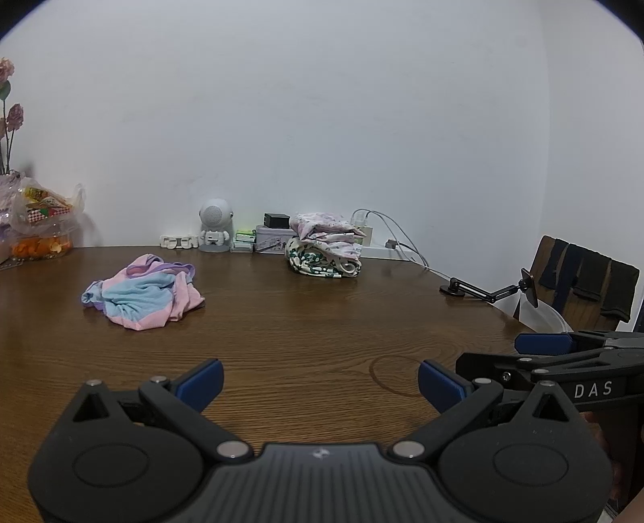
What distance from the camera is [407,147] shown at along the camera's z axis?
2.636ft

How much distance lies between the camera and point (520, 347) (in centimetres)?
22.0

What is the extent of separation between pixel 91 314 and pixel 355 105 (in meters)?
0.80

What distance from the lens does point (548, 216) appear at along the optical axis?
101.7 cm

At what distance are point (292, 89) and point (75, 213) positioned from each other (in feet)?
2.12

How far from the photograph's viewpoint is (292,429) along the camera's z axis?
21.6 centimetres

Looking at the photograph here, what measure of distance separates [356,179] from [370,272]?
0.29 metres

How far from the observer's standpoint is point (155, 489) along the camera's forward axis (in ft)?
0.14

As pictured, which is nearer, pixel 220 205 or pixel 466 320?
pixel 466 320

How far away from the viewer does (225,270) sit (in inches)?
22.50

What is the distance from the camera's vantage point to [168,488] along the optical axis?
43 mm

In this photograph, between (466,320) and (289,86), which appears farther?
(289,86)

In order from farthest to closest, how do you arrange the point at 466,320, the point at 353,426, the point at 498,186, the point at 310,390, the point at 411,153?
the point at 498,186
the point at 411,153
the point at 466,320
the point at 310,390
the point at 353,426

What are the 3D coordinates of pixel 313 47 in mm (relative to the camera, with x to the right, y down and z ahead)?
(-25, -681, 630)

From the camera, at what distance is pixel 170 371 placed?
10.12 inches

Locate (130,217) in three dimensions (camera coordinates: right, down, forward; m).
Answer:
(-0.517, -0.201, 0.670)

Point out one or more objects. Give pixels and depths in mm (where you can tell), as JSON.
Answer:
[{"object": "brown wooden table", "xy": [322, 322], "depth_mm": 411}, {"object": "chair", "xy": [587, 309]}]

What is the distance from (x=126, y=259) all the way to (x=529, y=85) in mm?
1582
